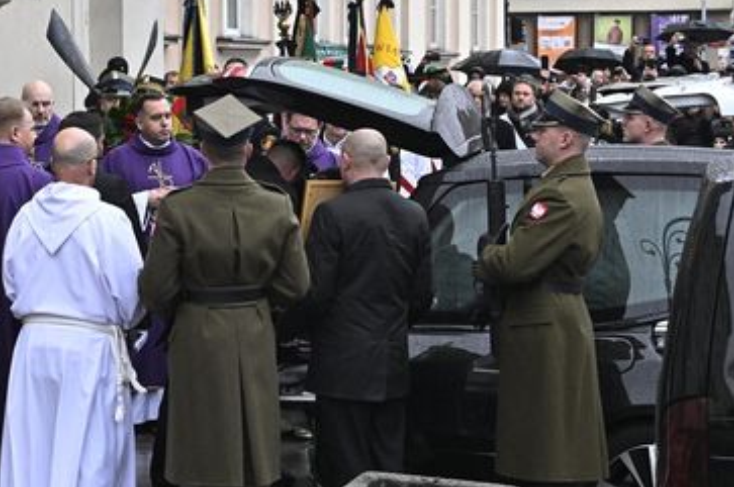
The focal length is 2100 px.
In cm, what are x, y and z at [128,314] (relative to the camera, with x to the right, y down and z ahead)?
(-94, 28, 827)

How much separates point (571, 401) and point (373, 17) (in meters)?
23.8

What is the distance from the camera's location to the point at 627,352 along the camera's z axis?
8.68 metres

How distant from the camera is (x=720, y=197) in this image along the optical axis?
605 centimetres

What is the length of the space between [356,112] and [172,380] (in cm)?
181

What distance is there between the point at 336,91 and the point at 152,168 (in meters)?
1.74

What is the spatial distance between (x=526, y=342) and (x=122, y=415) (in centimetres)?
163

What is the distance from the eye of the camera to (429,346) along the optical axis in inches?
353

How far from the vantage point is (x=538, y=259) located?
26.7ft

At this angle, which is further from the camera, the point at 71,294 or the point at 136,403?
the point at 136,403

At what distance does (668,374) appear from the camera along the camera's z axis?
602cm

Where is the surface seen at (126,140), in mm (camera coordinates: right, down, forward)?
(-1368, -587, 11921)

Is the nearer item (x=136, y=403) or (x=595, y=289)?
(x=595, y=289)

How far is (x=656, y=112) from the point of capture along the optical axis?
11.3 m

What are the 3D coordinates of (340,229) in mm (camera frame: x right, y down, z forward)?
(-107, -58, 8578)

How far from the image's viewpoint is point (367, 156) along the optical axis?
8654 mm

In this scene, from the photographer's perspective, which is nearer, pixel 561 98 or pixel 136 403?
pixel 561 98

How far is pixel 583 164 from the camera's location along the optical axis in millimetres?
8351

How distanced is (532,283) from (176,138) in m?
4.38

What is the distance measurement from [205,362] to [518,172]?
1839 millimetres

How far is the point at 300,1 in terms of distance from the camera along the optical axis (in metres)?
18.3
